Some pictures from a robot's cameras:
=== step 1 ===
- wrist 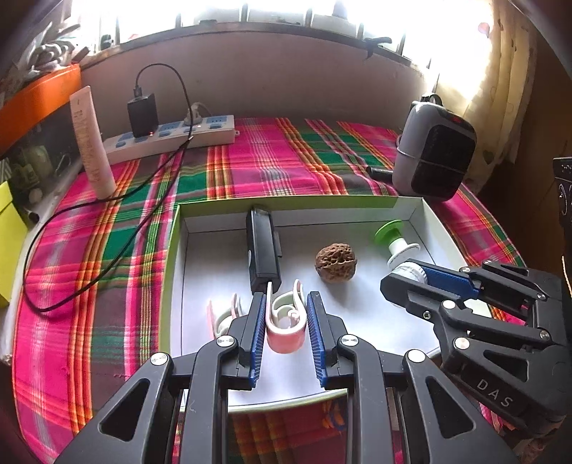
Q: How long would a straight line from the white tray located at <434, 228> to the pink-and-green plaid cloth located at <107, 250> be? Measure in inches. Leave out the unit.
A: 12.8
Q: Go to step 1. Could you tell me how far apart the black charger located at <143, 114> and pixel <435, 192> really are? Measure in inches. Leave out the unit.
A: 17.3
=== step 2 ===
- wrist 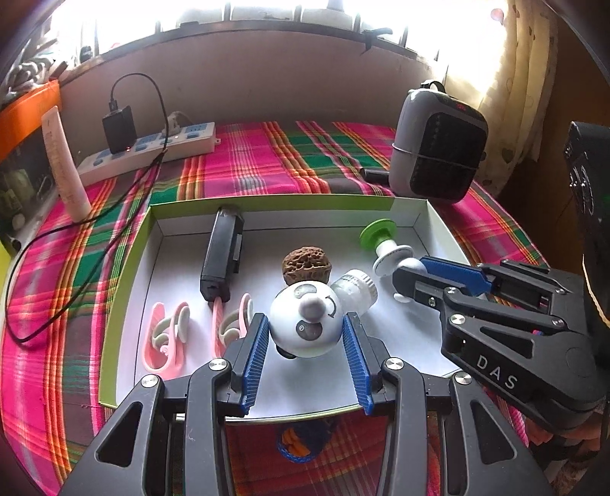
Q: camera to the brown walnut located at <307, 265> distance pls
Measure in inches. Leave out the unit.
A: 5.7
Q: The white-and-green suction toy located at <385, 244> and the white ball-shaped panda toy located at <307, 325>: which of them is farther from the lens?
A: white-and-green suction toy
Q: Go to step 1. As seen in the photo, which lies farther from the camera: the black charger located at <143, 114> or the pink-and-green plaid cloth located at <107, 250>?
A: black charger
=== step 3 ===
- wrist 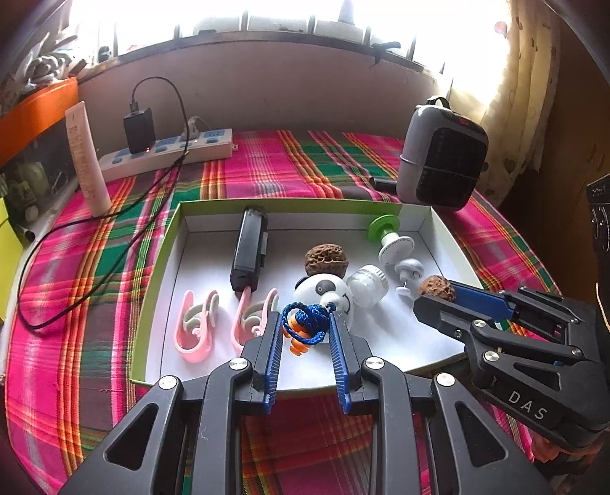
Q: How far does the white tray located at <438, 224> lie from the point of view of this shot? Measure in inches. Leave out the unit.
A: 7.9
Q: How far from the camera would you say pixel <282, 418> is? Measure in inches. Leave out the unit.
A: 4.4
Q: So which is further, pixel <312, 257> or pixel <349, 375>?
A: pixel <312, 257>
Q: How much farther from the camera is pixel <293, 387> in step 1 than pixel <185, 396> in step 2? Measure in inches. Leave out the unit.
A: 2.1
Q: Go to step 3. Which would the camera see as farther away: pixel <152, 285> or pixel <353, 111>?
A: pixel <353, 111>
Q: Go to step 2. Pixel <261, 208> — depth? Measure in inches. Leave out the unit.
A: 6.9
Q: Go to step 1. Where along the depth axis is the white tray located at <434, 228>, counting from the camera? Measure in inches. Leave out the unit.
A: 7.4
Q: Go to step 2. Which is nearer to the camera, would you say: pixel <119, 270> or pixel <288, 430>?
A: pixel <288, 430>
